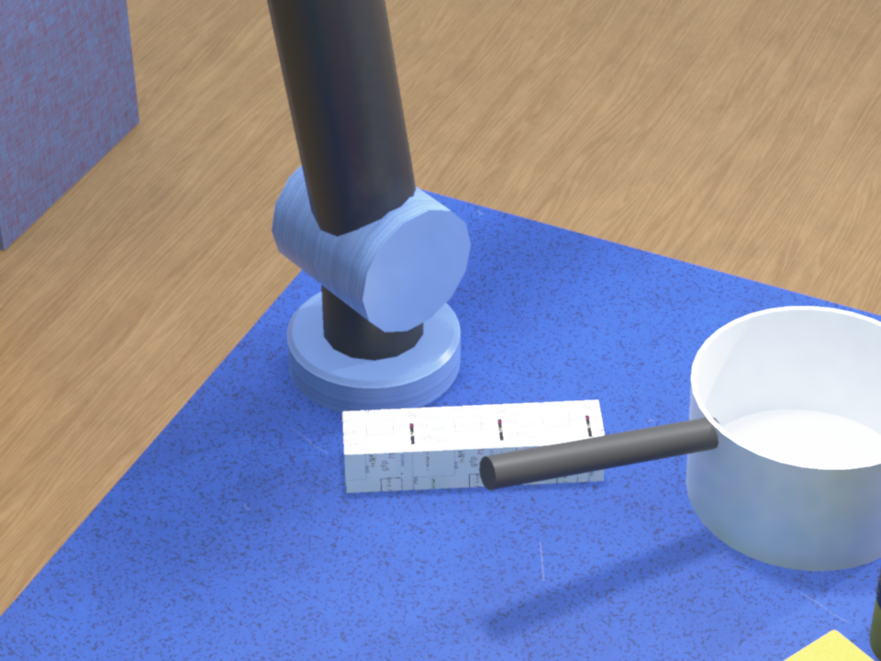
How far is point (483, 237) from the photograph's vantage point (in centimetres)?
179.6

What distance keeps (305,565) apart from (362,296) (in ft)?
0.619

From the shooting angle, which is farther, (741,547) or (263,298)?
(263,298)

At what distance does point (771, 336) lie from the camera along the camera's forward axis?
5.181ft

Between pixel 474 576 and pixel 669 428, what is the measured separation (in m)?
0.167

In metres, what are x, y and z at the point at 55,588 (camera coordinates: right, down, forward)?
(-0.258, 0.173, 1.490)

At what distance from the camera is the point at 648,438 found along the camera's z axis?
4.758ft

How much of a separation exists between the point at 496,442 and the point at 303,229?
0.203m

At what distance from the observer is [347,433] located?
1.554 meters

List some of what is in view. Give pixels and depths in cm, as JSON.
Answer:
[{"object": "pot", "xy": [775, 408], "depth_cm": 162.2}]

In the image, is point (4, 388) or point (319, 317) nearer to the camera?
point (319, 317)

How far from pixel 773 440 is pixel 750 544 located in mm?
118

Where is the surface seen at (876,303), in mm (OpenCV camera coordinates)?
(551, -34, 2813)

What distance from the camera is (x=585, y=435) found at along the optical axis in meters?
1.551

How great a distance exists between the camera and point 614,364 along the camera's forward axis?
5.480ft

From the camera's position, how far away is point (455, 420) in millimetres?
1564

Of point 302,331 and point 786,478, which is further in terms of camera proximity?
point 302,331

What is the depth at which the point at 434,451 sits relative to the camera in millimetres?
1541
